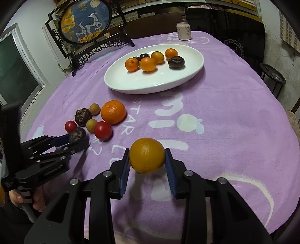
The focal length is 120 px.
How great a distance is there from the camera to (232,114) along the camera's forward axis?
0.148 metres

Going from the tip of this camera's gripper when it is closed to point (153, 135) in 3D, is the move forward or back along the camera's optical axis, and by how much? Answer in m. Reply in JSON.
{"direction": "forward", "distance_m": 0.040}

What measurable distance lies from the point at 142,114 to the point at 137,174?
104 millimetres

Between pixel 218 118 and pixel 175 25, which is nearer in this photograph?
pixel 218 118

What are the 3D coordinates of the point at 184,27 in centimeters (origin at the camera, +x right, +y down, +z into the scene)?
(15.8, -42.3, 36.2)

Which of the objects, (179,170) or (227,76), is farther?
(227,76)

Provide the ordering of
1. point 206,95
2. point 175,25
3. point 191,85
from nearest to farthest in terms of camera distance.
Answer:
point 206,95 < point 191,85 < point 175,25

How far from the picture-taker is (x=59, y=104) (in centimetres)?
33.7

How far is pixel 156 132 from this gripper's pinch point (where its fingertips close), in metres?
0.048

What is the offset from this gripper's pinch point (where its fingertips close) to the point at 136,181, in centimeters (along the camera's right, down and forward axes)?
(-1.7, 3.8, 0.5)

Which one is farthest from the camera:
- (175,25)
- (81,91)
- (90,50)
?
(175,25)

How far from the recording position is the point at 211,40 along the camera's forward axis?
0.355 metres

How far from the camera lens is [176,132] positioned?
160 millimetres

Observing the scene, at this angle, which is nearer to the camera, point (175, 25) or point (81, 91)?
point (81, 91)

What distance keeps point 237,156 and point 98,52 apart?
0.747m

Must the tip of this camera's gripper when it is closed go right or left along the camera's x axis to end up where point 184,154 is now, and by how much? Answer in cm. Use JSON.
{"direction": "right", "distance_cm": 4.5}

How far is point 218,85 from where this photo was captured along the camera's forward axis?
19.3 centimetres

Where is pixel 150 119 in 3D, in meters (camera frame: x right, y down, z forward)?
(0.003, -0.006, 0.190)

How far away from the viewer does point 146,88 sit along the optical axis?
187 millimetres

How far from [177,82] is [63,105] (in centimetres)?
37.1

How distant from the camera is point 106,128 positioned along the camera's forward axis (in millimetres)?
177

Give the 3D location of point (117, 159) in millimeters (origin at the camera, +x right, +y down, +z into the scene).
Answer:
(-46, 54, 162)

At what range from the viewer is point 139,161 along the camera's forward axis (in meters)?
0.100

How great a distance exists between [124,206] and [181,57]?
0.309 metres

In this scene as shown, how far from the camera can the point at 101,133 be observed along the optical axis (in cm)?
17.3

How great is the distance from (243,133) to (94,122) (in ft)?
0.813

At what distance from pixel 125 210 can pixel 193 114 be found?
167 millimetres
